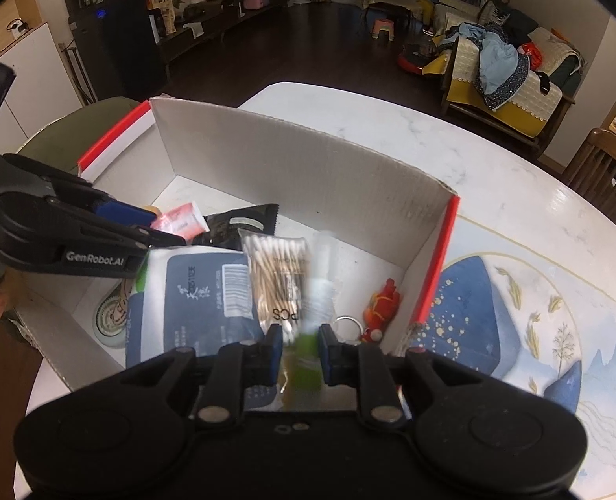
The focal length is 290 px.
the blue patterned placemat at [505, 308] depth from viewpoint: 24.2 centimetres
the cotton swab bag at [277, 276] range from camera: 19.0 centimetres
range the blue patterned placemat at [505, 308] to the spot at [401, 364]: 22.8 centimetres
